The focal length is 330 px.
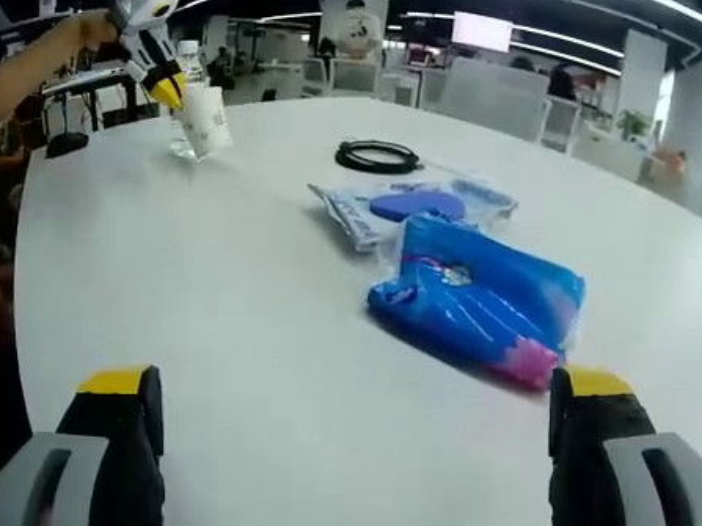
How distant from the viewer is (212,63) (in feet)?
14.582

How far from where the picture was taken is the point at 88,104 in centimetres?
120.0

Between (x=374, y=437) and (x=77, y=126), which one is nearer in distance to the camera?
(x=374, y=437)

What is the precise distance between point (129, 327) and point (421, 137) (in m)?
0.662

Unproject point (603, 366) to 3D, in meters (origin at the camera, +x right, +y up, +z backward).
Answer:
(0.183, -0.083, -0.184)

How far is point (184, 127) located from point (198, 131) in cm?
2.5

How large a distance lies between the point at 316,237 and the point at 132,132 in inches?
22.87

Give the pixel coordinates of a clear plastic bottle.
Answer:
[178, 135]

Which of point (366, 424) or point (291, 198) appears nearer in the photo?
point (366, 424)

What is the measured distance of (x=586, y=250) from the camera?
1.072 ft

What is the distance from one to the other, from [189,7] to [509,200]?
20.331 ft

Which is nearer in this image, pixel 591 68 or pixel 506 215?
pixel 506 215

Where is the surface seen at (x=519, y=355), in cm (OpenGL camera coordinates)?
(9.4, -5.5, -16.7)

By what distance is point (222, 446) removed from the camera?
0.133 m

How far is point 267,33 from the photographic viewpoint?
445.1cm

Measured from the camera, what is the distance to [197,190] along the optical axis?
1.156 ft

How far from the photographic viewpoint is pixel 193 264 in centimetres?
24.4

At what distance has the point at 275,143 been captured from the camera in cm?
53.6
